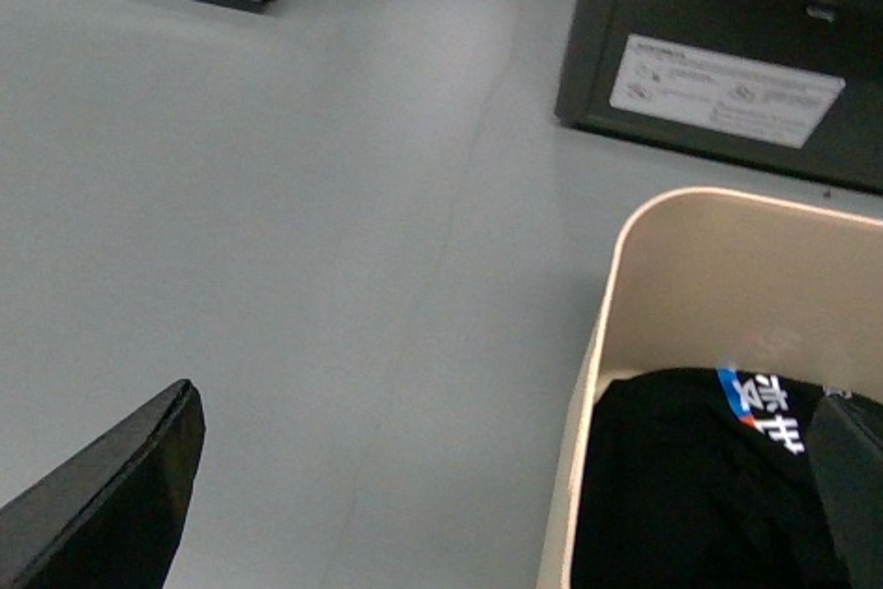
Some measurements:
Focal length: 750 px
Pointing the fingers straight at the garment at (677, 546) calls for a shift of 6 inches right and 12 inches down.
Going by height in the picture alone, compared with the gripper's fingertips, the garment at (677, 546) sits lower.
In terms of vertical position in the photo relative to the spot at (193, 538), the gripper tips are further up.
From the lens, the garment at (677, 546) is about 18 inches away.
